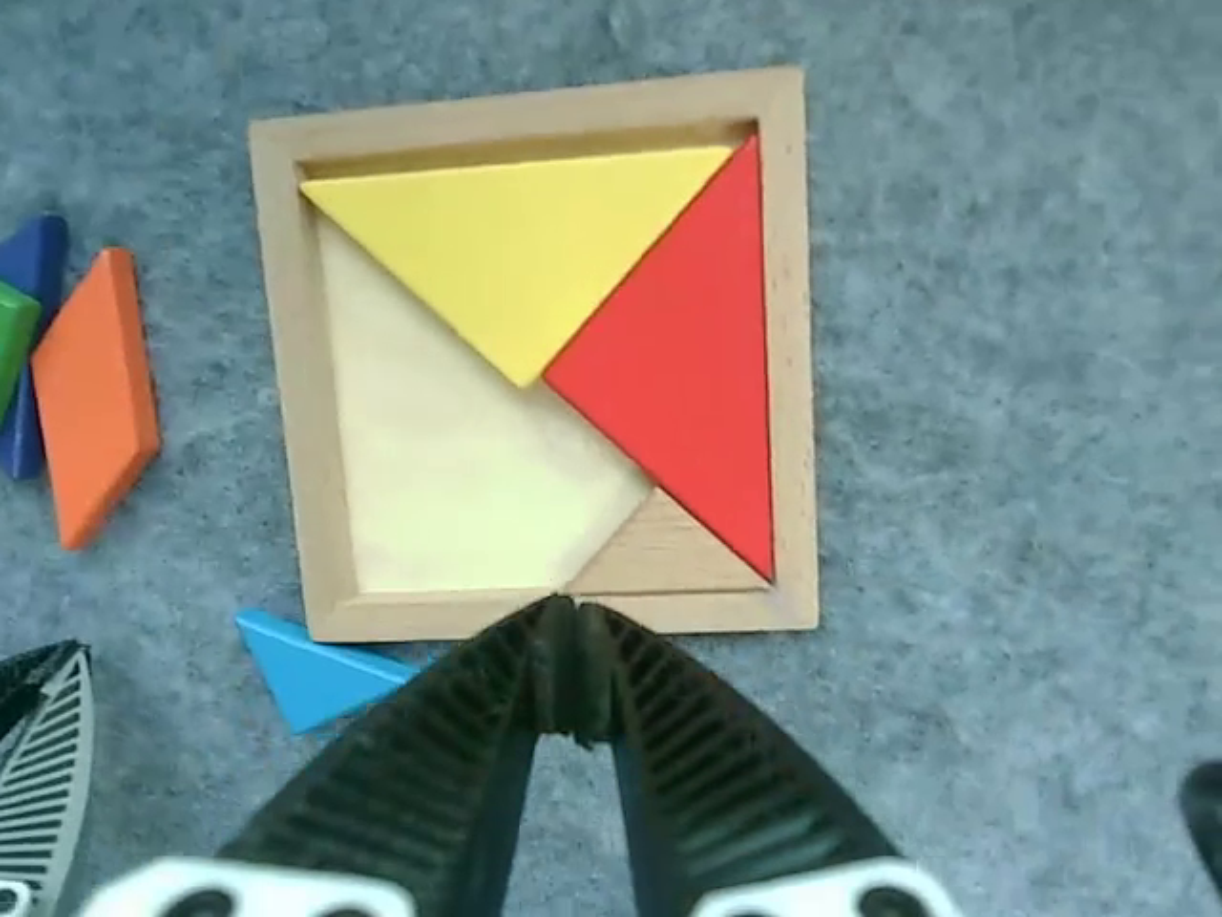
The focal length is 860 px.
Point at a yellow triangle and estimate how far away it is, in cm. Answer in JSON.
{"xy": [516, 239], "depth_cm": 18.2}
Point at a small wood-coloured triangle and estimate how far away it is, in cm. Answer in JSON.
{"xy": [659, 551], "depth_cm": 18.8}
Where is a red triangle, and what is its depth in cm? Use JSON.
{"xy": [688, 383], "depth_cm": 18.1}
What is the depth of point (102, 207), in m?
0.204
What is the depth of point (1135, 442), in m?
0.178
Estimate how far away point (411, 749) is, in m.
0.093
